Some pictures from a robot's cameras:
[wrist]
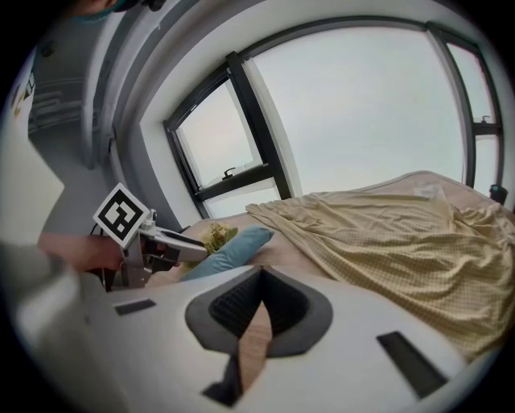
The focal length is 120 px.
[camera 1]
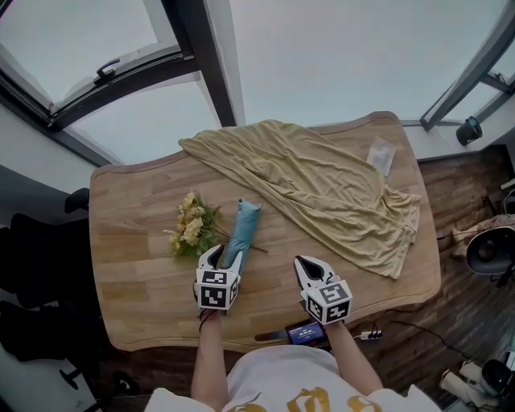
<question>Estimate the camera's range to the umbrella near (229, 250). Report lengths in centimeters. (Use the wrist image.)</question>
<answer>24.1</answer>
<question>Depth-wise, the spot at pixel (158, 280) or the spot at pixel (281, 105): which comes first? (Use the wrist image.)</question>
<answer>spot at pixel (158, 280)</answer>
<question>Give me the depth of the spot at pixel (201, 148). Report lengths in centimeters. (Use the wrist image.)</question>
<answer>101.7</answer>
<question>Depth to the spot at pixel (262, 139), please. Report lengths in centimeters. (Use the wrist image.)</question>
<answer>70.7</answer>
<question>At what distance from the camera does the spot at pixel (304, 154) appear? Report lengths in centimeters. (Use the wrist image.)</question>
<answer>74.1</answer>
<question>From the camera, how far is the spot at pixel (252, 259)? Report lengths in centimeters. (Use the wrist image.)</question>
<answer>27.8</answer>
